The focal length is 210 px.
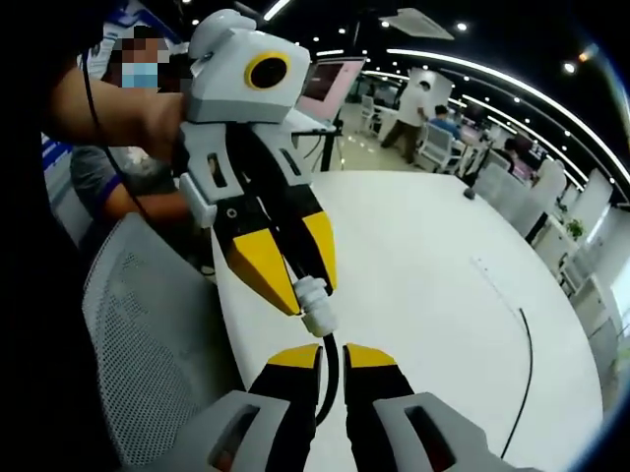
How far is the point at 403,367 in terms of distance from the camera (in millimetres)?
251

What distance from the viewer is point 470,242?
0.523 metres

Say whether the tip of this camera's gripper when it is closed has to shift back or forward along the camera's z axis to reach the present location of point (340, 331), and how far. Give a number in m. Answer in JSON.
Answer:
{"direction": "forward", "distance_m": 0.158}

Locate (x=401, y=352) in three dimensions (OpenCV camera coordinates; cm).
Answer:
(11.6, 16.5, 26.8)

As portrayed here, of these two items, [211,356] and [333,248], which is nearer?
[333,248]

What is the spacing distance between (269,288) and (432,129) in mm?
2990

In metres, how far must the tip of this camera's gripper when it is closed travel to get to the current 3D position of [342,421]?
0.171

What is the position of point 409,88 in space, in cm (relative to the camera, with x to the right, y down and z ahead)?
(138.3, -252.7, 249.9)

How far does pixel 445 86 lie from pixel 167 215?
612.2 centimetres

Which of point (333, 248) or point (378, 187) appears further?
point (378, 187)

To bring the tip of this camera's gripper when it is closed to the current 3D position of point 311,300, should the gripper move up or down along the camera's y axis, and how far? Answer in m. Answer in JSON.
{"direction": "up", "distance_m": 0.032}

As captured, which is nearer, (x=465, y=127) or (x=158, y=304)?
(x=158, y=304)

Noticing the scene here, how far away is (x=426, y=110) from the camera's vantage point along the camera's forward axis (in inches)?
97.04

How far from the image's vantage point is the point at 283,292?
3.98 inches

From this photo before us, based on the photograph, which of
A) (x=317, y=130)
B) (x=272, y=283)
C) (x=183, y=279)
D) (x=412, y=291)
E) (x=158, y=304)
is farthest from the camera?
(x=317, y=130)

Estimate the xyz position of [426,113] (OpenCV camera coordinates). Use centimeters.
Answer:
(159.1, -202.1, 248.8)

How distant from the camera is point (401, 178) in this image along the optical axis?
2.427ft

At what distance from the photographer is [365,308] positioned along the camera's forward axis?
319mm

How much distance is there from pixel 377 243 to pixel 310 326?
1.172ft

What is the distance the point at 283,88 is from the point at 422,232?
19.38 inches

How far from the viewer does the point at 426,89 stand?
2.346m

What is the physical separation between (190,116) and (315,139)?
2021mm

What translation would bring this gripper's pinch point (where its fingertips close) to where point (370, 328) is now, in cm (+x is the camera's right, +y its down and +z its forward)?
(6.6, 6.8, 16.7)

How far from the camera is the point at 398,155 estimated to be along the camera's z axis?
335.2 cm

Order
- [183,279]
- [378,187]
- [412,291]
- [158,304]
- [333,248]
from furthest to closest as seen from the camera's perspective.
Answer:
[378,187] → [412,291] → [183,279] → [158,304] → [333,248]

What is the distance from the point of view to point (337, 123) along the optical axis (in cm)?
61.4

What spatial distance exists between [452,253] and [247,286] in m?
0.480
